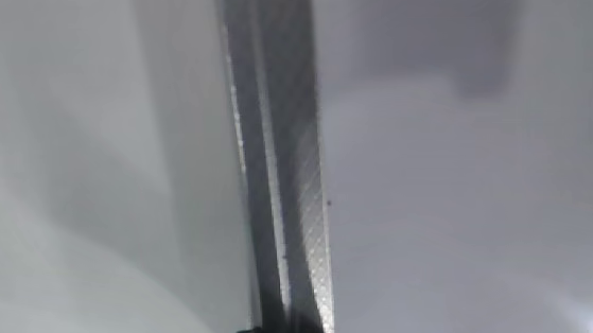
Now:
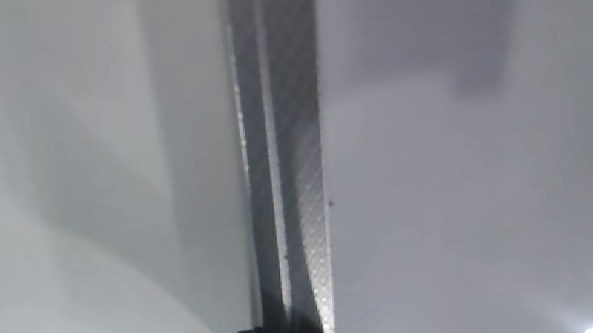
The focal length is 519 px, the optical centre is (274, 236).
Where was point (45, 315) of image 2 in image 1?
[62, 311]
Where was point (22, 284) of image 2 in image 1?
[40, 280]
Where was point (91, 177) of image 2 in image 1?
[107, 174]
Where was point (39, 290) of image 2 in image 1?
[56, 285]
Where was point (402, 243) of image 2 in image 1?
[417, 238]
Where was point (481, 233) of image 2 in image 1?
[497, 228]
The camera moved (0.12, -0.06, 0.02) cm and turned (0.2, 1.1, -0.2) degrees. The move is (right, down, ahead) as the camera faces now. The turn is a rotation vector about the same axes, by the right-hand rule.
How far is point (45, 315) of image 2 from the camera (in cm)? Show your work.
Match in image 1: (62, 311)
Lens distortion: small
Corrected for the turn = (62, 311) rotated by (-0.2, -1.1, 0.2) degrees = (50, 313)
Disparity in x = 50 - 45 = 5 px, too small to triangulate
Depth by eye ≈ 13.4 cm
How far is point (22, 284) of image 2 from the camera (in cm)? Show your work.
Match in image 1: (40, 280)
Lens distortion: small
Corrected for the turn = (40, 280) rotated by (-0.2, -1.1, 0.2) degrees = (28, 281)
Disparity in x = 28 - 22 = 6 px, too small to triangulate
Depth by eye ≈ 13.1 cm
